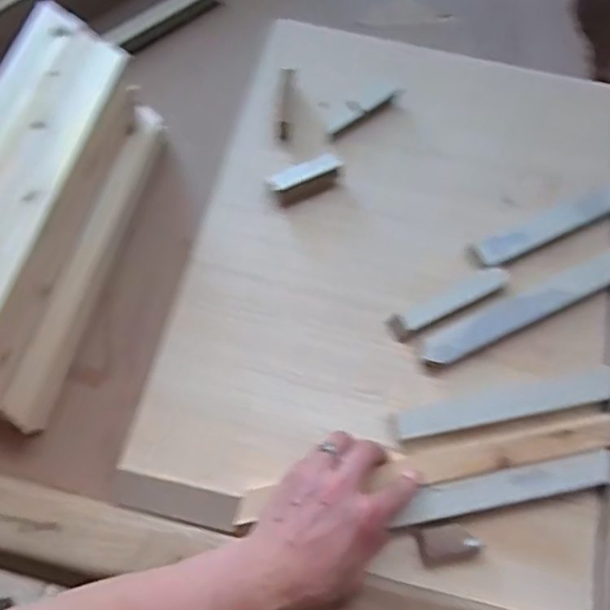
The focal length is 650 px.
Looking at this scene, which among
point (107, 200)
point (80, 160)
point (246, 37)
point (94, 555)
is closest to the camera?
point (94, 555)

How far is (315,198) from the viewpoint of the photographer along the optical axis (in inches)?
27.19

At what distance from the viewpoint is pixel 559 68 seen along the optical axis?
0.823 meters

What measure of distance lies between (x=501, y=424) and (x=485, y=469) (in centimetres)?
4.5

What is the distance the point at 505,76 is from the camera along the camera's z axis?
0.784 m

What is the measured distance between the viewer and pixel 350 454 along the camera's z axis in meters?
0.525

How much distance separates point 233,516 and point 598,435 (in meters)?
0.330

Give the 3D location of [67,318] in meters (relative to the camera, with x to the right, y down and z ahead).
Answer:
(-0.224, 0.013, 0.607)

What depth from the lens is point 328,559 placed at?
0.466 m

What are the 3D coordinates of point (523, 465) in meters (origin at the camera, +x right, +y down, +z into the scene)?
(0.193, 0.142, 0.570)

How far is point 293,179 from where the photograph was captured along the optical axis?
26.69 inches

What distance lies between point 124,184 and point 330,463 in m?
0.356

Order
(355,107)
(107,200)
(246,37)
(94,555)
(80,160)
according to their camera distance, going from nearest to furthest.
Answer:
(94,555) → (80,160) → (107,200) → (355,107) → (246,37)

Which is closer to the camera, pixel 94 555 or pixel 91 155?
pixel 94 555

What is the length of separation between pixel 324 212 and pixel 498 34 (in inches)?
13.73

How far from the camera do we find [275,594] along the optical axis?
451mm

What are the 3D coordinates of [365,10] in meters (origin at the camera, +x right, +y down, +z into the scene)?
(0.077, -0.374, 0.820)

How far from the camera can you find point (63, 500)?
0.542m

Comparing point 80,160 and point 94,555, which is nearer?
point 94,555

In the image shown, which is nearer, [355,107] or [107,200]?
[107,200]

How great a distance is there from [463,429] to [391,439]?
0.066 metres

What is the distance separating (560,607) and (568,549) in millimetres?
47

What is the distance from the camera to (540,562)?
21.63 inches
